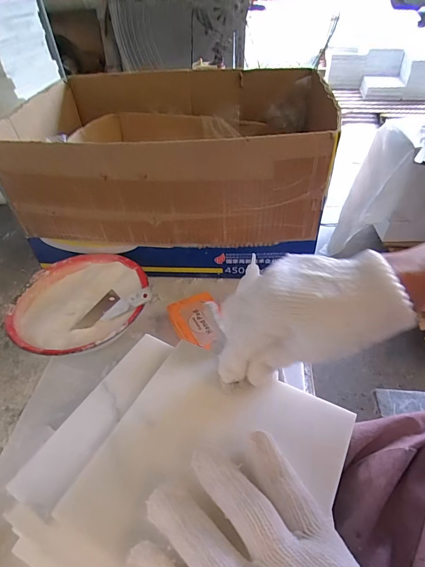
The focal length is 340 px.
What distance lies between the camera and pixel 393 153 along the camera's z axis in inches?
55.33

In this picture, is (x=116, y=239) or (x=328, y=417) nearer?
(x=328, y=417)

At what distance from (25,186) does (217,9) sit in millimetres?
949

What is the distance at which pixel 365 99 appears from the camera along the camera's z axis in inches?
96.61

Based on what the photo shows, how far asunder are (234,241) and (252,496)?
0.314 metres

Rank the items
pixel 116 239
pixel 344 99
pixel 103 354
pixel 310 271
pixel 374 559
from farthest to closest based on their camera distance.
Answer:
pixel 344 99
pixel 116 239
pixel 103 354
pixel 374 559
pixel 310 271

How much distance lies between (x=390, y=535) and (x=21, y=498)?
0.339 m

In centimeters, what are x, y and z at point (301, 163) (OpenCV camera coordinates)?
(9.7, -13.1, 37.2)

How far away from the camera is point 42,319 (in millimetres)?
412

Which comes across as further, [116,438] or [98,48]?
[98,48]

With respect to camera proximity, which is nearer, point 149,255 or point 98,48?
point 149,255

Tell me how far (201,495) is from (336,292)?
0.151 meters

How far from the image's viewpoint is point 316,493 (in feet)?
0.691

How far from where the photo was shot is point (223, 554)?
16.3cm

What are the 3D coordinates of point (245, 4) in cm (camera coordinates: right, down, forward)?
(10.7, -88.5, 111.0)

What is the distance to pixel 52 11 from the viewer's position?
1.993 m

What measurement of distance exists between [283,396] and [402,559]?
0.222 metres

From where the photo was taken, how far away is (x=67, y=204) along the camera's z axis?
42.7cm

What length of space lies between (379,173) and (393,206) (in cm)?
19.1

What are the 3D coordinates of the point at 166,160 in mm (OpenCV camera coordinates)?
(-49, -132, 370)

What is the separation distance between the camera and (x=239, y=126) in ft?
1.948

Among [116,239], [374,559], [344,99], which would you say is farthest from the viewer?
[344,99]

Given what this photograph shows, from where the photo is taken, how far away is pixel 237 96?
1.890 ft
